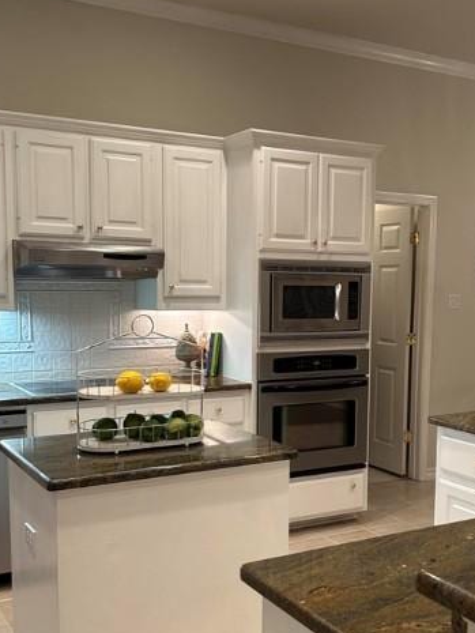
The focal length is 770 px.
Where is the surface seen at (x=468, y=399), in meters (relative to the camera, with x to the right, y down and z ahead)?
(1.80, 0.65, 5.89)

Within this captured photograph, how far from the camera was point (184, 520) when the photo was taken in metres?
2.44

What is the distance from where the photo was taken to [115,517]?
2.34m

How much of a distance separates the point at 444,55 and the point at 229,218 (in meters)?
2.15

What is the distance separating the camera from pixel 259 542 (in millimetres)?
2571

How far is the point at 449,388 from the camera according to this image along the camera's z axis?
18.9 ft

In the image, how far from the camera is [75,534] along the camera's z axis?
228cm

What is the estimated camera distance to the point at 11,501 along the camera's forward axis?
8.90 ft

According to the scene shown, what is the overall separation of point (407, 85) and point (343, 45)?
23.7 inches

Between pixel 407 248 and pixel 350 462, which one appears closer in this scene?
pixel 350 462

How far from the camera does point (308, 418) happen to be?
4496mm

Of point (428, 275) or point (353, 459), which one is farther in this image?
point (428, 275)

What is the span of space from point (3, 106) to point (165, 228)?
105 cm

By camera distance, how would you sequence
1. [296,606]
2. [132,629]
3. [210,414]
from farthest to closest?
[210,414] → [132,629] → [296,606]

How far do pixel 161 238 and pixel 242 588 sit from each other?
2.33 metres

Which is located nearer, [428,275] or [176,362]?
[176,362]

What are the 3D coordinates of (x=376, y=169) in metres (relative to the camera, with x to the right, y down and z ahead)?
(0.88, -0.93, 4.94)

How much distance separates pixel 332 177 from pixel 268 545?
2.57 m

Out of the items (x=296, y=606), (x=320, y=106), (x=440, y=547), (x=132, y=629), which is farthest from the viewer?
(x=320, y=106)

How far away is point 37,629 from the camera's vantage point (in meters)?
2.48

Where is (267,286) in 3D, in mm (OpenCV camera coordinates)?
(170, -166, 4357)

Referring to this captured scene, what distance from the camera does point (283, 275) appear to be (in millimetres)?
4398

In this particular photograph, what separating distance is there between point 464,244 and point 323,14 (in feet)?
6.66
